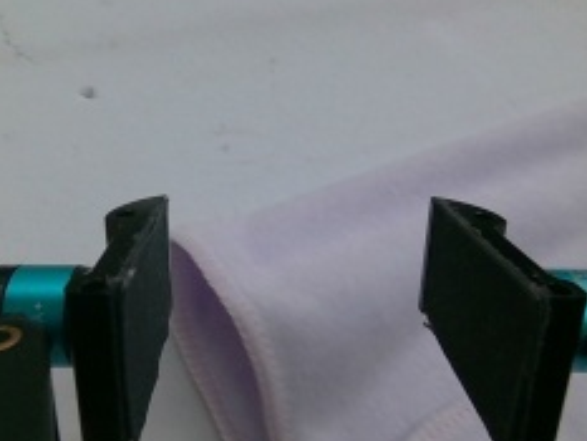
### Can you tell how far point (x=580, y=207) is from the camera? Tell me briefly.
Its depth is about 23.7cm.

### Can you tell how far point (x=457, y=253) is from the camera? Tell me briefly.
Its depth is about 9.5cm.

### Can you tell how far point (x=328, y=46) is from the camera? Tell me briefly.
Its depth is about 26.6cm.

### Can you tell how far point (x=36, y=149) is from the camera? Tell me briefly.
Its depth is about 18.6cm.

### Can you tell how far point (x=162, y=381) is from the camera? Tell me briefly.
Its depth is about 14.8cm.

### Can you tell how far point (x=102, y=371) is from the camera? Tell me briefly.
Its depth is about 6.9cm.

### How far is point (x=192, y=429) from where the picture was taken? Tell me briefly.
14.3cm or so.

